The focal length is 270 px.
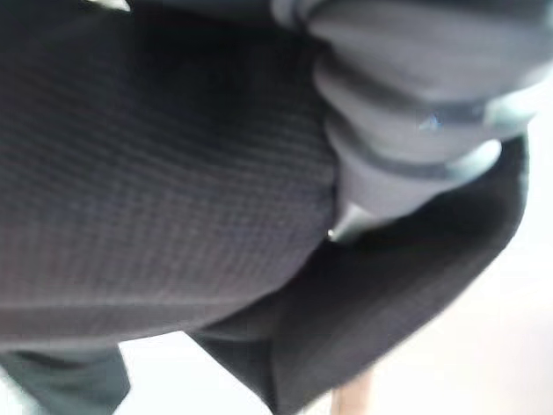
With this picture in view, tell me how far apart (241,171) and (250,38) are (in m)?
0.033

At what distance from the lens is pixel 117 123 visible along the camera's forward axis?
0.064 metres

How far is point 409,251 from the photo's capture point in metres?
0.082

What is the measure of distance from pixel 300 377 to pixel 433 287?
53 mm

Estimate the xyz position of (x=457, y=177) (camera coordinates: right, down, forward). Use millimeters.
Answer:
(41, -7, 62)

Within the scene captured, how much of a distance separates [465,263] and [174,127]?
83 millimetres

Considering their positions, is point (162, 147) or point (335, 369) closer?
point (162, 147)

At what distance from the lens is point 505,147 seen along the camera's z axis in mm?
70

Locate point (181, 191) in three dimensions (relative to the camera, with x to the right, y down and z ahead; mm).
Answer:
(-22, -4, 65)

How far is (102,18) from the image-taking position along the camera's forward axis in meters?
0.070

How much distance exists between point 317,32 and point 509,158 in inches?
2.28

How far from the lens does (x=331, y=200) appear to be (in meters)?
0.077

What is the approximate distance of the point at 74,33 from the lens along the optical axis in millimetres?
68

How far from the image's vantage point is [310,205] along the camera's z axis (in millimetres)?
73

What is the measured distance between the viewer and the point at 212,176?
0.214ft
